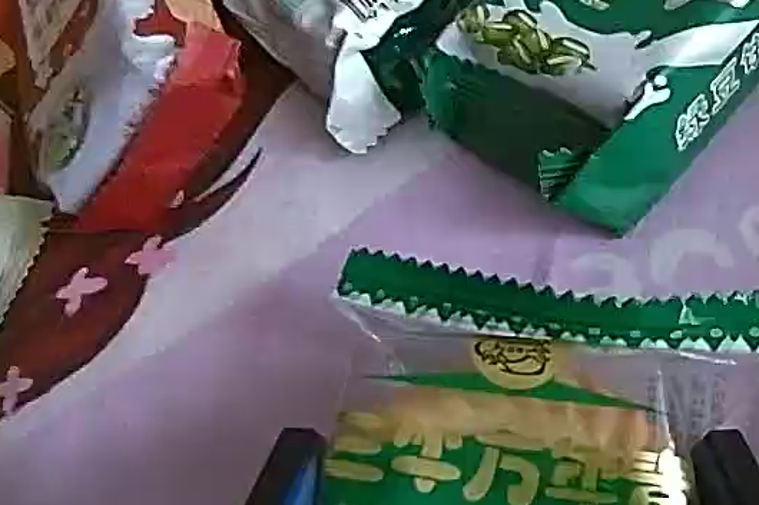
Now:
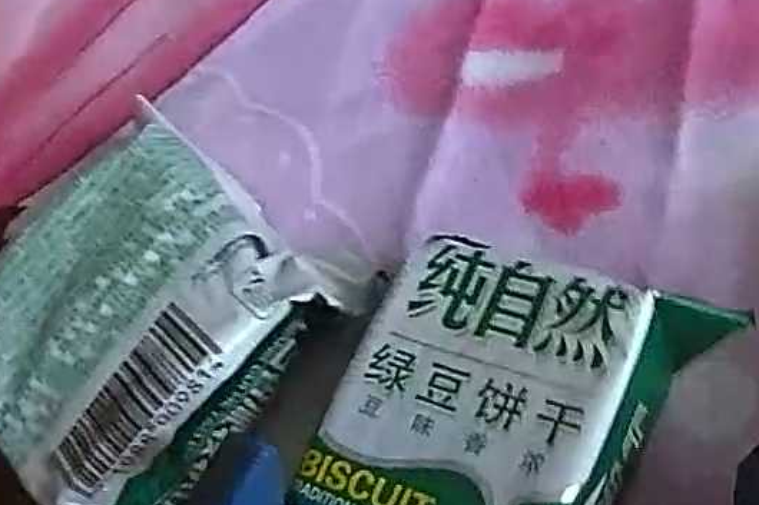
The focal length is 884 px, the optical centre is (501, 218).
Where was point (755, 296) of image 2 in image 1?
out of view
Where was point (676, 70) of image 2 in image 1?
out of view
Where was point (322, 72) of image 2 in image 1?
out of view
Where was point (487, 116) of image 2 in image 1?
out of view
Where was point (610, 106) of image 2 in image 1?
out of view
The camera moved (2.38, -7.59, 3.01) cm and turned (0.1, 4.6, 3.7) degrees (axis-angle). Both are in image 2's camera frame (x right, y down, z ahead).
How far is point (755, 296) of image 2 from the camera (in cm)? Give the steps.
Same point in image 1: out of view, so can't triangulate
Depth ≈ 14.6 cm
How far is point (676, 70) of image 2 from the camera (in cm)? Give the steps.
Same point in image 1: out of view, so can't triangulate
Depth ≈ 17.1 cm
